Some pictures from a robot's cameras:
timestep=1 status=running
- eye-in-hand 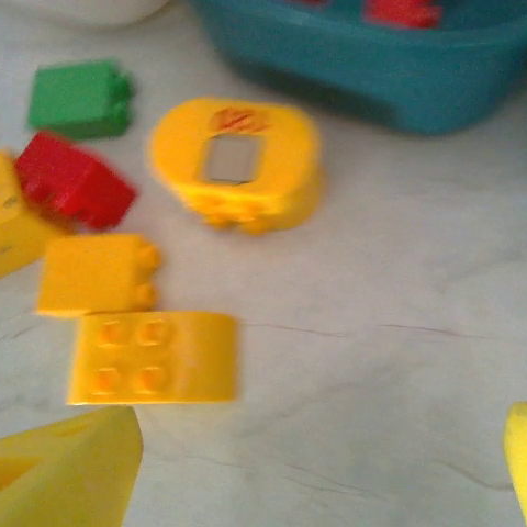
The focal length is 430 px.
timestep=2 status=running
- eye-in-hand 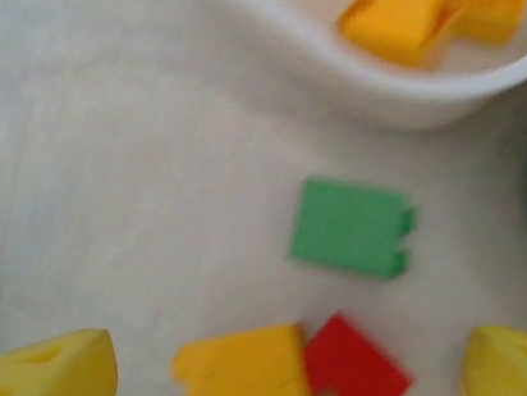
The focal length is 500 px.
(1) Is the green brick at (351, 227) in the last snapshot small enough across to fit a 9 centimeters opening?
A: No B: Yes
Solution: B
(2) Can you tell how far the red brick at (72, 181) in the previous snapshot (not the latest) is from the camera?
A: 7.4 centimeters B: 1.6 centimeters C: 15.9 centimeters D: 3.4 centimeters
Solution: C
